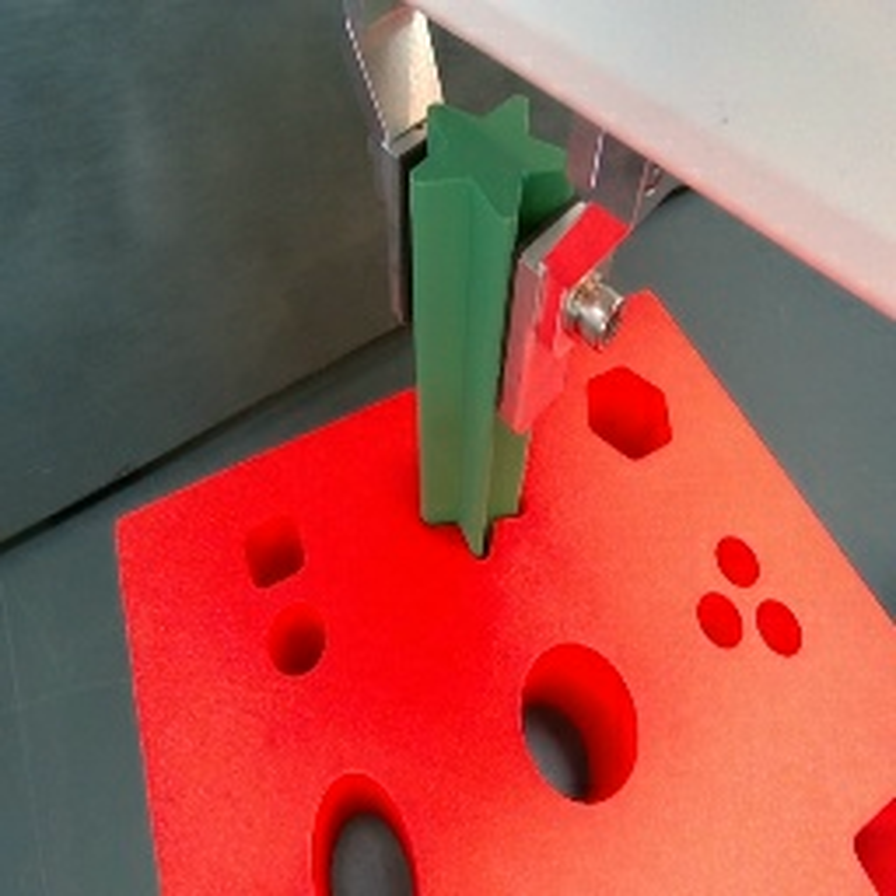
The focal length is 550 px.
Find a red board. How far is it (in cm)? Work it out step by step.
Pixel: (309, 656)
Edge pixels: (127, 595), (869, 595)
Size in pixels = 869 − 127 = 742 px
Physical size ≈ 24.3 cm
Depth = focal length × physical size ÷ size in pixels = 550 × 24.3 ÷ 742 = 18.0 cm
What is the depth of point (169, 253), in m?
0.237
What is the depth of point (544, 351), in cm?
12.2
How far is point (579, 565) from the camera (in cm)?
18.3
